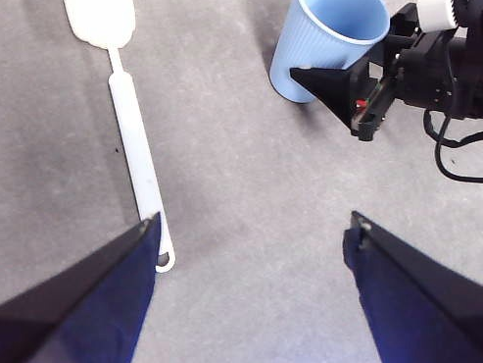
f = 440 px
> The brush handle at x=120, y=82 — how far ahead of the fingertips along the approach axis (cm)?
24.9 cm
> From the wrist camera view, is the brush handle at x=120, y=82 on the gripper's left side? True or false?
true
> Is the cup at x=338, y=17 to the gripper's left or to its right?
right
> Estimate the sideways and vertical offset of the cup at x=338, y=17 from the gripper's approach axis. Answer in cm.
7.8 cm right, 3.2 cm up
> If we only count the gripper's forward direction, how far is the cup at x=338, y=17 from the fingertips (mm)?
316 mm
